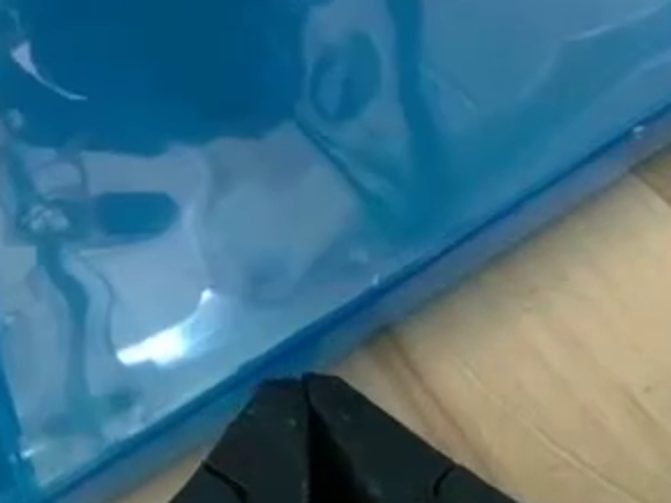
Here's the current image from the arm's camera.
Question: Judge whether point (8, 349) lies more than 6 cm away from the camera.
Answer: Yes

Question: Give me the range from the camera to point (388, 49). Give it in cm.
Answer: 12.8 cm

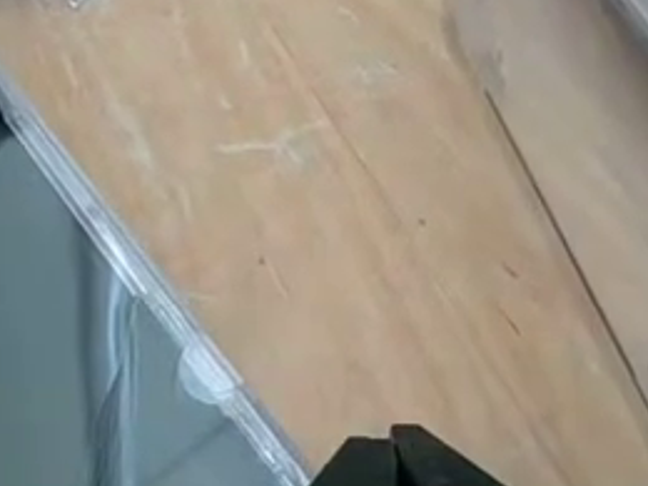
Question: Judge whether point (454, 158) lies more than 6 cm away from the camera.
Answer: Yes

Question: Give me the range from the camera to point (424, 178). Give it in cm.
Answer: 14.3 cm

